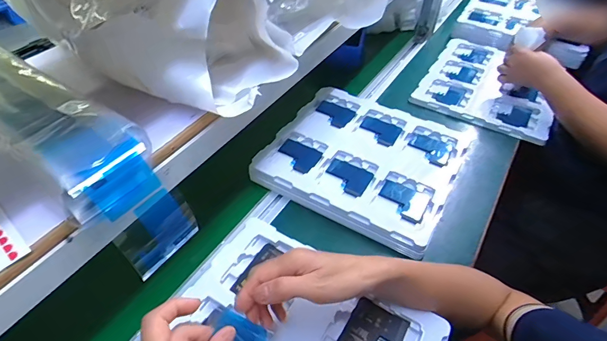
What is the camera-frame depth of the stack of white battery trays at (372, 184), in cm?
65.7
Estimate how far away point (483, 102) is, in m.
0.82
